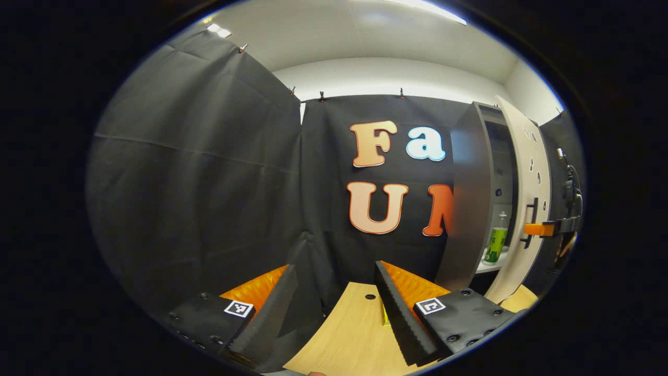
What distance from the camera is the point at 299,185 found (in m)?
1.059

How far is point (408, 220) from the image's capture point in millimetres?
851

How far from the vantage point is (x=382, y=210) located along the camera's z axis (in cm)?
91.5

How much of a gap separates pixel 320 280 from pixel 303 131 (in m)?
1.208

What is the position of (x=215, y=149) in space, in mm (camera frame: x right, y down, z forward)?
(-399, -156, 453)

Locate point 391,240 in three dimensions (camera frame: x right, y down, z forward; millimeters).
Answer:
(341, 335, 879)

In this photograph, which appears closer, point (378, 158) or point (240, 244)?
point (240, 244)

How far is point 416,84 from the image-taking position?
3.881ft

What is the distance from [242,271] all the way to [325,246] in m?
0.606

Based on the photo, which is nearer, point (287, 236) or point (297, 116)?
point (287, 236)

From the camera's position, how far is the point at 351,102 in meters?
1.075

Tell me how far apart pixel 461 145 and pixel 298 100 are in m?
1.114

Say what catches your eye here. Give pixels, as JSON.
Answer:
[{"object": "green bottle", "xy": [494, 245]}]

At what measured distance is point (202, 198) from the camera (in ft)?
1.320

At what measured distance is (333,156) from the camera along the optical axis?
1.064m

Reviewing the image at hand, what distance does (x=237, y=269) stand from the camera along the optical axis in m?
0.495

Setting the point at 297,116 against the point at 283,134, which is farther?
the point at 297,116

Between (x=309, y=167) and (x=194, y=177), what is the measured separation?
0.754 meters
